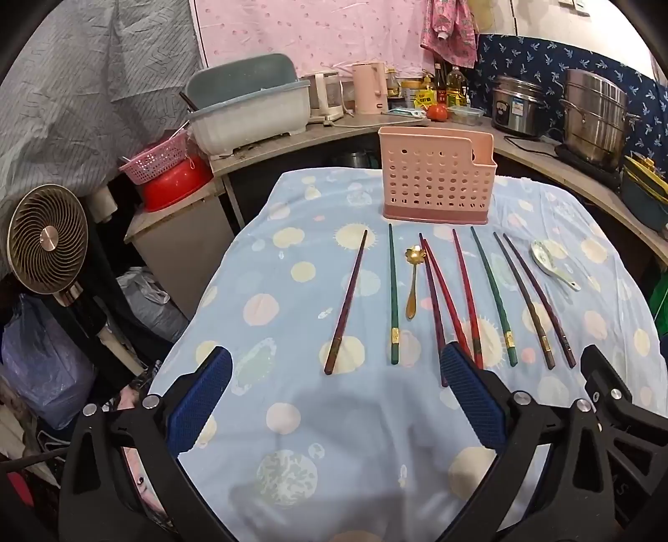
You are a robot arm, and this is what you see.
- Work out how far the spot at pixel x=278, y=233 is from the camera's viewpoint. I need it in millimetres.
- 428 mm
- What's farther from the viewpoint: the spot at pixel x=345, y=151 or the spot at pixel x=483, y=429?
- the spot at pixel x=345, y=151
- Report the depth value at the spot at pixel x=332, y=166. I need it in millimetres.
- 999 mm
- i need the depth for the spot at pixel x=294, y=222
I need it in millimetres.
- 450 mm
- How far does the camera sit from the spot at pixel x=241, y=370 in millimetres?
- 241 mm
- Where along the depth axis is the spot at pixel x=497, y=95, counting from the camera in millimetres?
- 732 mm
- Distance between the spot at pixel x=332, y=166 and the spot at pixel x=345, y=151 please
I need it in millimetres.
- 81 mm
